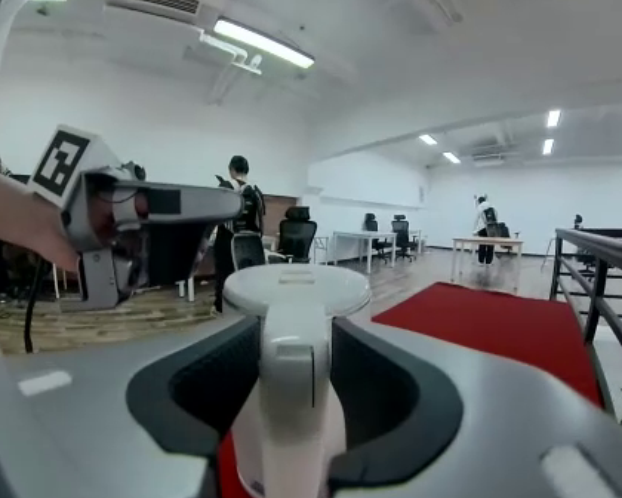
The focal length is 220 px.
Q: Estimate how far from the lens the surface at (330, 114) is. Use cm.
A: 319.8
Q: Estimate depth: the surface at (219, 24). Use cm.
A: 122.9
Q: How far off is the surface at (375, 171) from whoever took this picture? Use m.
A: 4.861
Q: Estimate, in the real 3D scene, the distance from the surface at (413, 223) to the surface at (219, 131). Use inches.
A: 208.7
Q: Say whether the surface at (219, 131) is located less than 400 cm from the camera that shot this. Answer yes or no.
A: yes
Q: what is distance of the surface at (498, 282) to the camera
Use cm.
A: 321.4
